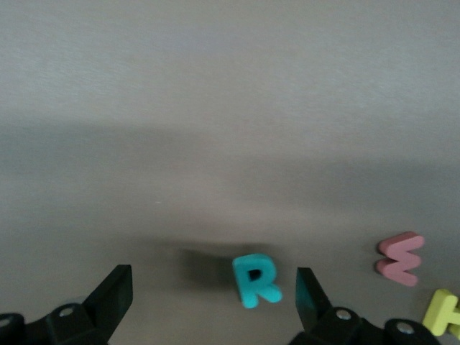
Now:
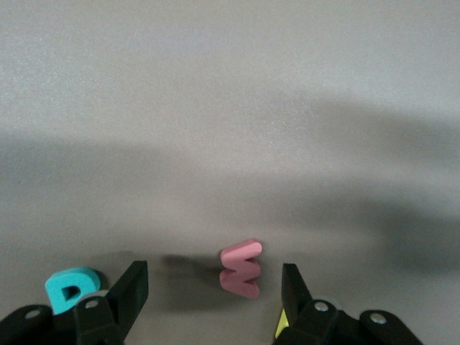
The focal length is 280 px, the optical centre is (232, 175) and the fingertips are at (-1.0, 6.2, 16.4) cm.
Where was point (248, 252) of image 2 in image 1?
[410, 244]
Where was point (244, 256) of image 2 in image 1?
[406, 248]
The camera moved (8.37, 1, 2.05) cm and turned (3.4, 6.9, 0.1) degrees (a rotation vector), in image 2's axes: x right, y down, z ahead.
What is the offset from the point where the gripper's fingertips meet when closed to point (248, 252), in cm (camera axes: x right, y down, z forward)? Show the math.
In image 1: (410, 244)
Lens distortion: small
Corrected for the turn = (410, 244) rotated by (-3.4, -6.9, -0.1) degrees = (368, 256)
Shift in x = 368 - 248 = 120 px
Pixels from centre = 368 - 232 = 136 px
Depth = (focal length * move right - pixels from centre * move ahead) / shift = (280 * 8.37 - 136 * 2.05) / 120 = (2343.6 - 278.8) / 120 = 2064.8 / 120 = 17.2 cm
Right of the camera = (x - centre x) * depth / focal length = (248 - 232) * 17.2 / 280 = 1.0 cm
Down from the camera = (y - centre y) * depth / focal length = (252 - 175) * 17.2 / 280 = 4.7 cm
Offset = (right, down, depth) - fingertips = (1.0, 4.7, 17.2) - (-1.0, 6.2, 16.4) = (2.0, -1.5, 0.8) cm
Would the fingertips close on that exact spot? maybe
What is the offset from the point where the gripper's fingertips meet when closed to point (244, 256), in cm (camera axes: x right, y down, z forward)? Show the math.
In image 1: (406, 248)
Lens distortion: small
Corrected for the turn = (406, 248) rotated by (-3.4, -6.9, -0.1) degrees = (365, 260)
Shift in x = 365 - 244 = 121 px
Pixels from centre = 365 - 232 = 133 px
Depth = (focal length * move right - pixels from centre * move ahead) / shift = (280 * 8.37 - 133 * 2.05) / 121 = (2343.6 - 272.65) / 121 = 2070.95 / 121 = 17.1 cm
Right of the camera = (x - centre x) * depth / focal length = (244 - 232) * 17.1 / 280 = 0.7 cm
Down from the camera = (y - centre y) * depth / focal length = (256 - 175) * 17.1 / 280 = 4.9 cm
Offset = (right, down, depth) - fingertips = (0.7, 4.9, 17.1) - (-1.0, 6.2, 16.4) = (1.7, -1.3, 0.7) cm
Would the fingertips close on that exact spot? maybe
